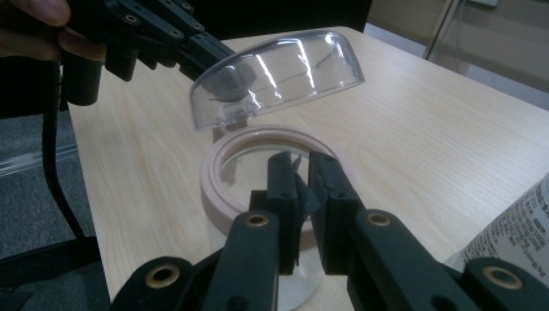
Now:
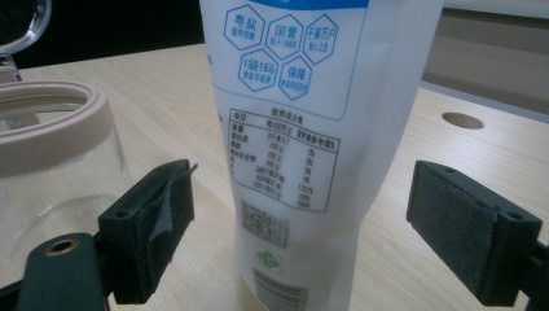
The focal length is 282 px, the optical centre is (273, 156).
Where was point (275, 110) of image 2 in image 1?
out of view
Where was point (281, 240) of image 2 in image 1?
out of view
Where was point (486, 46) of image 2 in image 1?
out of view
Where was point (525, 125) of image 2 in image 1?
out of view
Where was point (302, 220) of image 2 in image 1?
out of view
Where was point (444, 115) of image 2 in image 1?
out of view
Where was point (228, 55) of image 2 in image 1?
out of view
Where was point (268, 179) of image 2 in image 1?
out of view
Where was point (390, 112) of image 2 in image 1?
out of view
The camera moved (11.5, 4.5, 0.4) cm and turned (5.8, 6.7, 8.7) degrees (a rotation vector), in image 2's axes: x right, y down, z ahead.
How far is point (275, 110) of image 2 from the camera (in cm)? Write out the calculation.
Same point in image 1: out of view, so can't triangulate
Depth by eye ≈ 8.8 cm
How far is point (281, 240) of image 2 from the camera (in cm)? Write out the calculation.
Same point in image 1: out of view, so can't triangulate
Depth by eye ≈ 10.2 cm
